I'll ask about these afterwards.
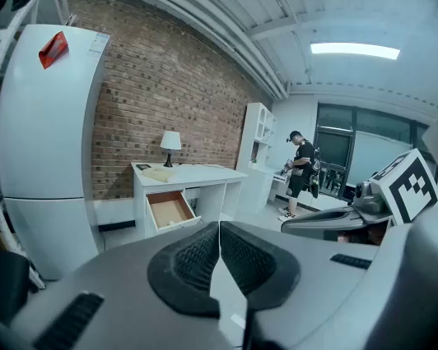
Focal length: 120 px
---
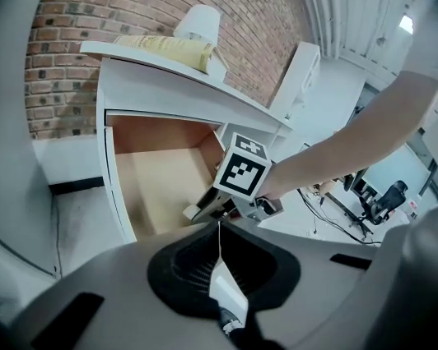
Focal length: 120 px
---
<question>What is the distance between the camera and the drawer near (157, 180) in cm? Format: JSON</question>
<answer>{"value_cm": 30}</answer>
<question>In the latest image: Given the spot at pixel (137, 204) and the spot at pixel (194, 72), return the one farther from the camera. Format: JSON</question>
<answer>{"value": "spot at pixel (137, 204)"}</answer>
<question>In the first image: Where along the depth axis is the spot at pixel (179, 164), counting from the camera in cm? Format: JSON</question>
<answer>{"value_cm": 142}</answer>
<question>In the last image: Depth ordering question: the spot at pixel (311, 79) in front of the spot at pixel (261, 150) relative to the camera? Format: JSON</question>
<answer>{"value": false}</answer>
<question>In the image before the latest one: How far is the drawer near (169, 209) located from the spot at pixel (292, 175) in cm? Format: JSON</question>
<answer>{"value_cm": 198}</answer>
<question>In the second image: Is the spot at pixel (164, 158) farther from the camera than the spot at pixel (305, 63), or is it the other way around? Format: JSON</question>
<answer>{"value": "spot at pixel (305, 63)"}</answer>
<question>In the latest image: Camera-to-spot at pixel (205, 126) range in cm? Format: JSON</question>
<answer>{"value_cm": 34}</answer>
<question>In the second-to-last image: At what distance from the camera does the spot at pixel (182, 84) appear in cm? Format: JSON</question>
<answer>{"value_cm": 117}</answer>
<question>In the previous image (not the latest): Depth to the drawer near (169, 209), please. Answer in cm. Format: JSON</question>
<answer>{"value_cm": 93}</answer>
